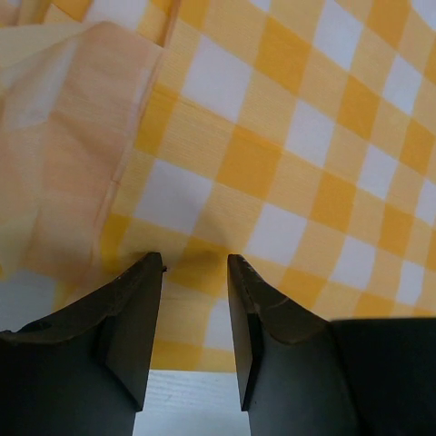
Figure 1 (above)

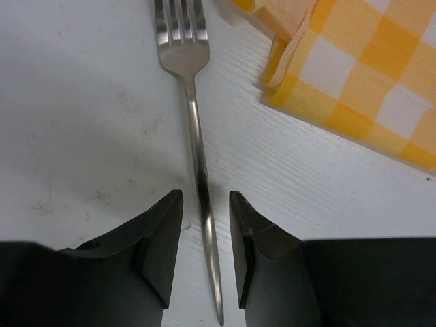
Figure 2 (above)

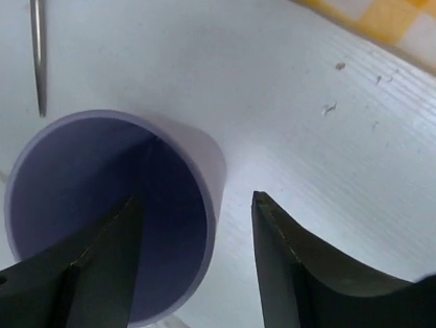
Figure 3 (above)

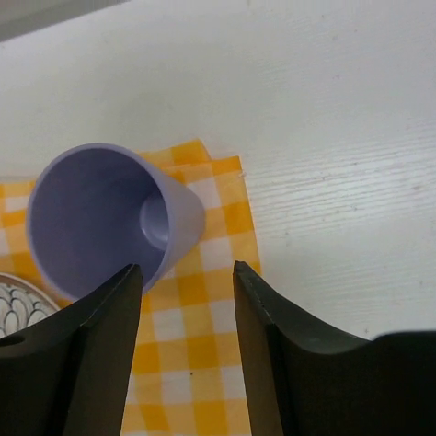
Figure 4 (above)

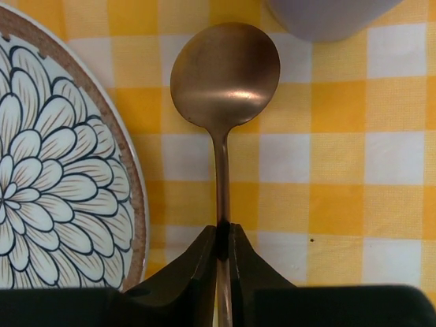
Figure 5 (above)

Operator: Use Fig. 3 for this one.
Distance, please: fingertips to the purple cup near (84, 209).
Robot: Close to 8.8 cm.
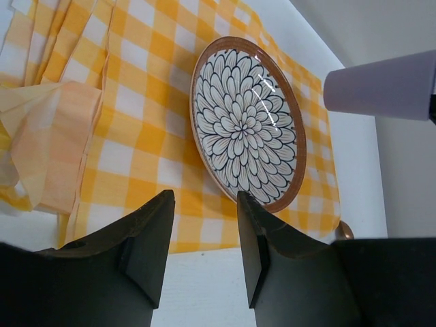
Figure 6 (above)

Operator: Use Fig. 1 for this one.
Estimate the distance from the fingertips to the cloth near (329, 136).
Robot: 8.9 cm.
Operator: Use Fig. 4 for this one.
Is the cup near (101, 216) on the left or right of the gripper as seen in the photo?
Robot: I'd say left.
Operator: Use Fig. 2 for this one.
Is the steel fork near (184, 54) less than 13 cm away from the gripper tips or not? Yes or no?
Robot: yes
